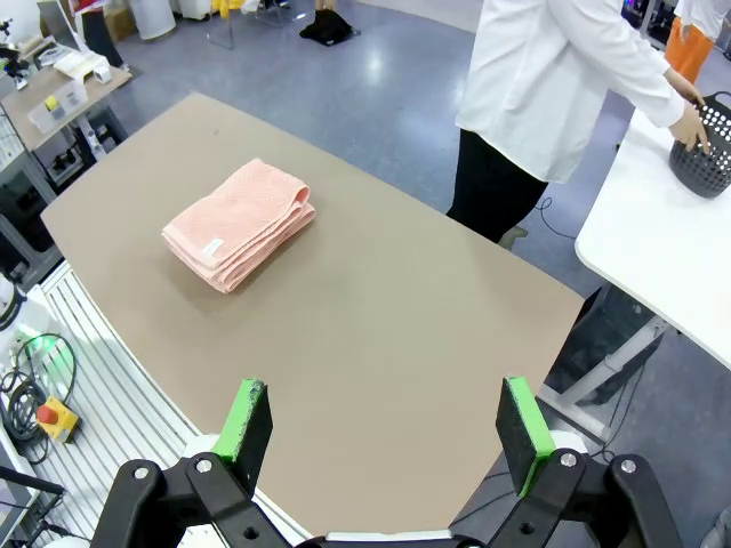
**Question:** How far apart are the spot at [332, 171] and the towel seen at [241, 223] in real space, point to point? Use cm.
**Answer:** 24.8

**Question:** Distance of the spot at [61, 231] relative to the spot at [169, 63]? Use cm.
**Answer:** 296.8

**Question:** In the actual world, the spot at [425, 188] is how far from the spot at [97, 422]? Use cm.
**Answer:** 175.2

**Question:** Give the depth of the spot at [425, 188] relative to the camera. Use cm.
**Answer:** 202.9

